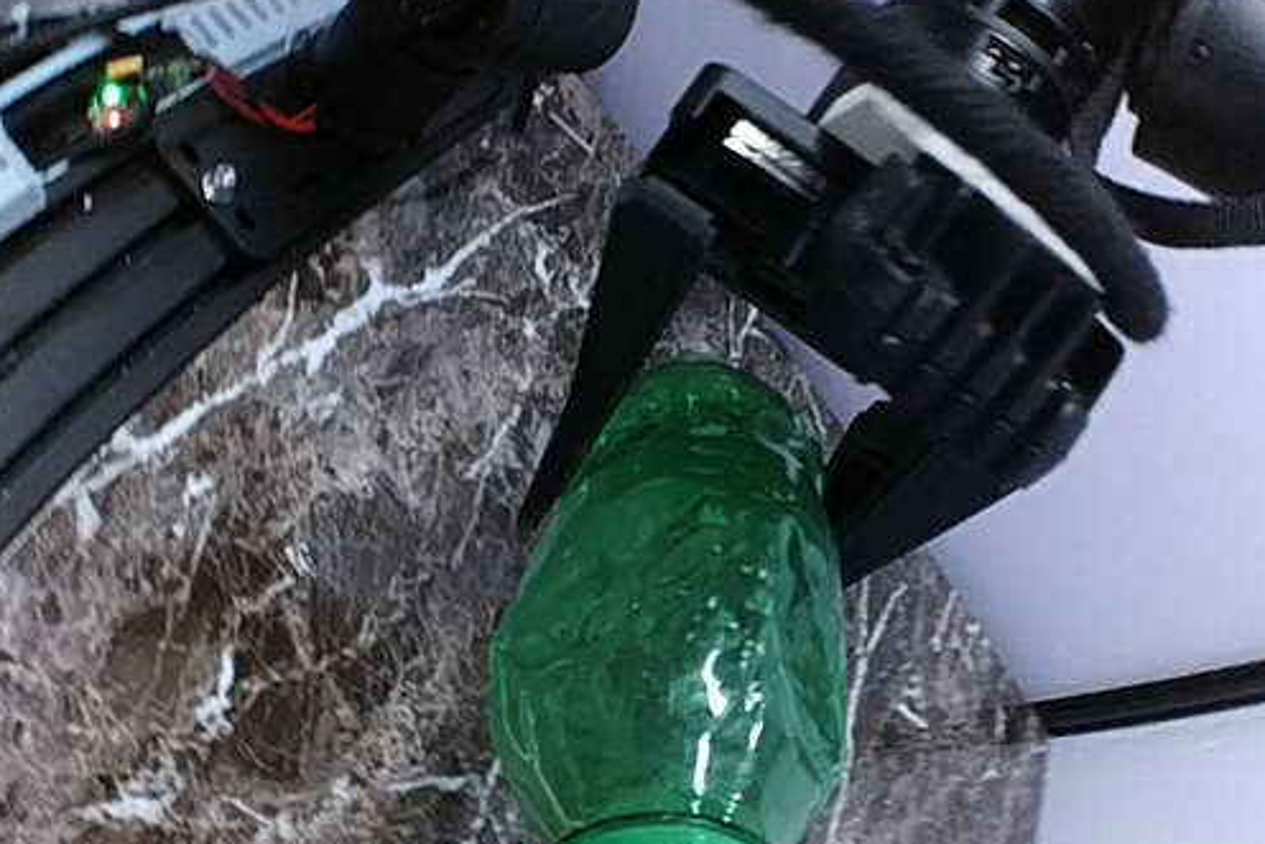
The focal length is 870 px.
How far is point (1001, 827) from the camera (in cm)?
62.6
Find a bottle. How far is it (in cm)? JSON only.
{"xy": [669, 666], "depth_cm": 11.5}
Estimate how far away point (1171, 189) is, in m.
0.414
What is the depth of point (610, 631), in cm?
12.3
